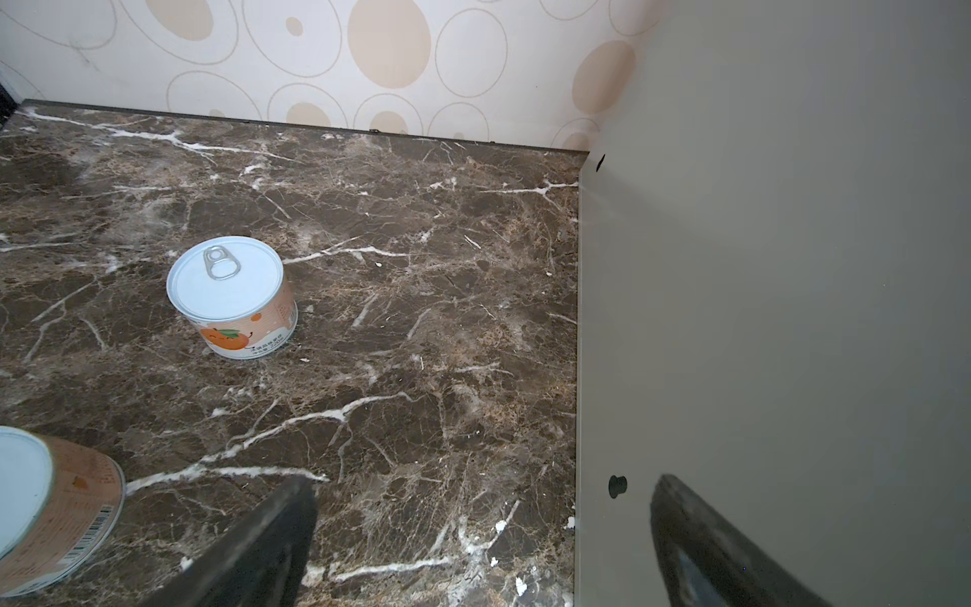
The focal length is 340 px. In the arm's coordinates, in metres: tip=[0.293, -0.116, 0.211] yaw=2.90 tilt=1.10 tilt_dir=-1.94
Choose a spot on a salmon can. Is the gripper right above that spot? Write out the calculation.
Salmon can: at (231, 297)
Going straight down, the gripper lands at: (413, 539)
Error right in the image ≈ -0.154 m
Error up in the image ≈ 0.140 m
Image right, in the arm's axes = (cos(yaw), sin(yaw)) = (cos(2.90), sin(2.90)) = (-0.971, 0.239)
Image up, in the arm's axes = (-sin(yaw), cos(yaw)) = (-0.239, -0.971)
Move = error right * image right + error up * image up = -0.154 * (-0.971, 0.239) + 0.140 * (-0.239, -0.971) = (0.116, -0.173) m
Target = tip + move = (0.293, -0.116) + (0.116, -0.173) = (0.409, -0.289) m
Distance to move = sqrt(0.116^2 + (-0.173)^2) = 0.208 m
Lined up (within 0.02 m)? 0.208 >= 0.02, so no
